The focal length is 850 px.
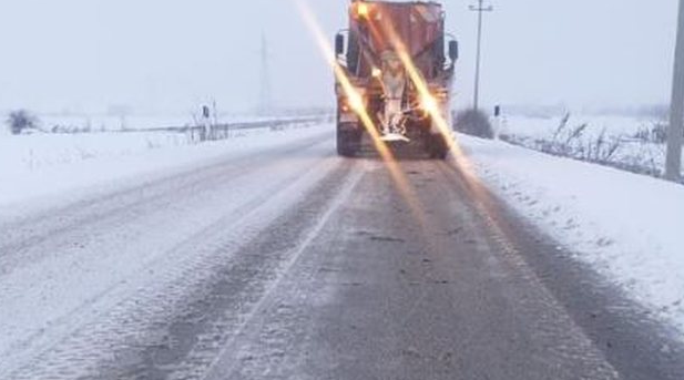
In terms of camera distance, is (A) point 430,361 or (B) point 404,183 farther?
(B) point 404,183

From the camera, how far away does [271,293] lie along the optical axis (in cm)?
635

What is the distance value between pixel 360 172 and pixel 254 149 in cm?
930

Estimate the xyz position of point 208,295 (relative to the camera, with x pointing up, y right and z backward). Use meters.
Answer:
(-0.77, -0.97, -6.22)

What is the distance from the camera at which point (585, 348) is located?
16.6 feet

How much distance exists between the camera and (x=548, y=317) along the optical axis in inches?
227

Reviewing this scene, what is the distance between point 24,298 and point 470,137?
1215 inches

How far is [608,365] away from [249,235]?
4.90 metres

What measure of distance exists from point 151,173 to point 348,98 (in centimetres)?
596

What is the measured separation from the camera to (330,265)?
750cm

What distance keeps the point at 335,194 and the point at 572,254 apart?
17.9 ft

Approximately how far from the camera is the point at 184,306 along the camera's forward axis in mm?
5889

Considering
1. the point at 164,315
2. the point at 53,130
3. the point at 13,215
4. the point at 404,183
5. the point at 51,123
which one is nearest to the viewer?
the point at 164,315

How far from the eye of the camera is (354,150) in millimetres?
21680

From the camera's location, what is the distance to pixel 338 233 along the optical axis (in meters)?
9.29

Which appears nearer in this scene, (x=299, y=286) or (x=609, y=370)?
(x=609, y=370)

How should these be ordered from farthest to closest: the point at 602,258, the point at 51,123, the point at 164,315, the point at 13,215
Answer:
the point at 51,123, the point at 13,215, the point at 602,258, the point at 164,315

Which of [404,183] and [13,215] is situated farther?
[404,183]

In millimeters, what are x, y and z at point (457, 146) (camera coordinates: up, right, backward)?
(1413, 3768, -27672)

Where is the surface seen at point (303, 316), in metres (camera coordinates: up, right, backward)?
(-0.85, -0.26, -5.72)

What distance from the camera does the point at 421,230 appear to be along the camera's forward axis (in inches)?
375

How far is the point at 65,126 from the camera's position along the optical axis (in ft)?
185

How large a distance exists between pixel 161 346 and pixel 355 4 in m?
17.2
